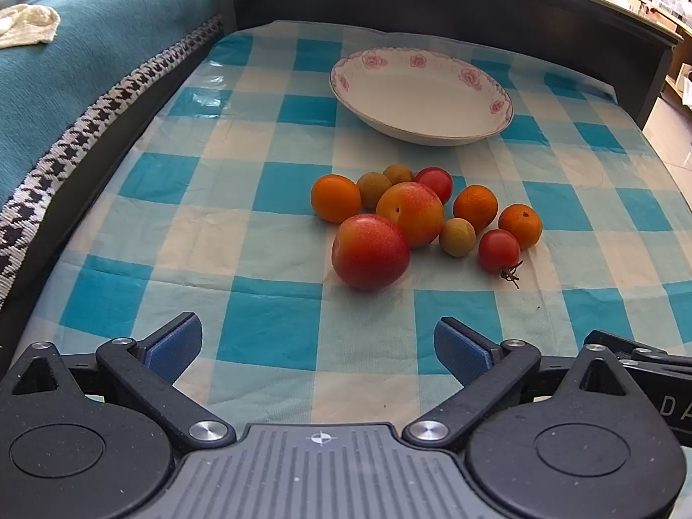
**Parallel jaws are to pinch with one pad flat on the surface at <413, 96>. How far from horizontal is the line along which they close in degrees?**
87

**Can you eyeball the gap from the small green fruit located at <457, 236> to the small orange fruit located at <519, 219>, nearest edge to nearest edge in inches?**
1.0

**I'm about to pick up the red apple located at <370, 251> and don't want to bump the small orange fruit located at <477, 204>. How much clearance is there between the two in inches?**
2.4

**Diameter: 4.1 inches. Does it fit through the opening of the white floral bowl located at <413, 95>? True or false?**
true

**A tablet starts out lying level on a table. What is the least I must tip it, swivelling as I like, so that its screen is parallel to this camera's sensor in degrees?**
35

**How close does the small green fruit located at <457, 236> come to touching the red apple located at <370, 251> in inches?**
1.4

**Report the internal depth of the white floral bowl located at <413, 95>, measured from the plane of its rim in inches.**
1.1

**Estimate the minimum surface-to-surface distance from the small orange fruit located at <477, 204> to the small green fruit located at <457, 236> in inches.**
0.4

